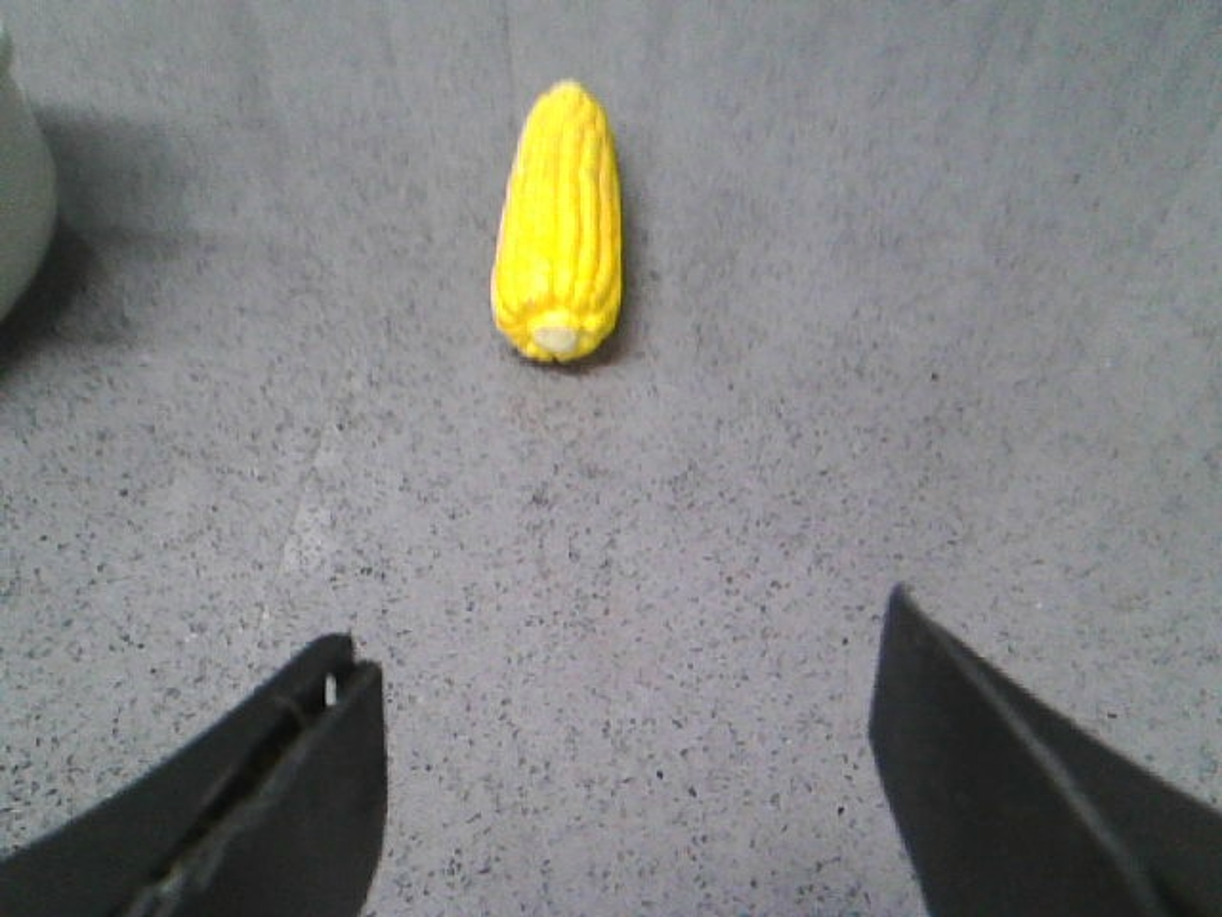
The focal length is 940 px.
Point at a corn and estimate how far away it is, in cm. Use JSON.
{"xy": [558, 276], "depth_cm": 35.4}
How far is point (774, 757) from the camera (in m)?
0.279
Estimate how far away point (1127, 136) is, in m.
0.504
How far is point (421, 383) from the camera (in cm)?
37.3
